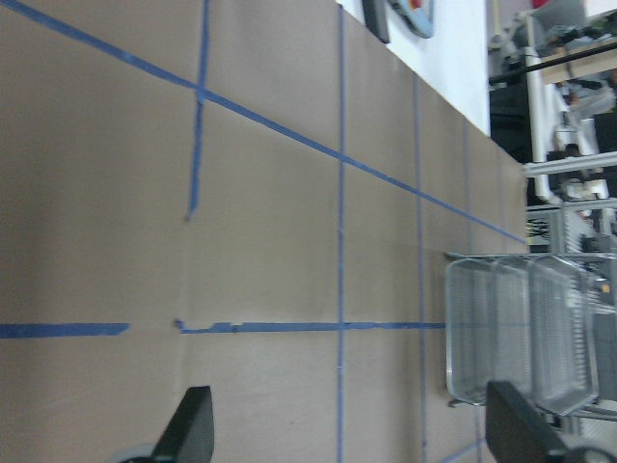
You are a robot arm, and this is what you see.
How much distance separates the camera from the spot at pixel (93,392)? Use a full sentence. The z-distance from the camera to the spot at pixel (93,392) is 35.6cm.
How much distance separates the camera from the spot at pixel (311,136)? Use a full sentence. The z-distance from the camera to the spot at pixel (311,136) is 59.2cm.
How much distance separates the camera from the spot at pixel (587,167)? Use a full sentence. The z-distance from the camera to the spot at pixel (587,167) is 128.6cm.
How much distance separates the camera from the spot at pixel (259,307)? Use a full sentence. The z-distance from the camera to the spot at pixel (259,307) is 50.0cm.
How much distance separates the camera from the spot at pixel (486,266)? Use a full sentence. The z-distance from the camera to the spot at pixel (486,266) is 85.4cm.
How much distance separates the camera from the spot at pixel (8,390)? Use a full sentence. The z-distance from the camera to the spot at pixel (8,390) is 31.2cm.
Depth to the spot at pixel (66,258), please. Use a full sentence. The picture puts the spot at pixel (66,258) at a depth of 34.8cm.
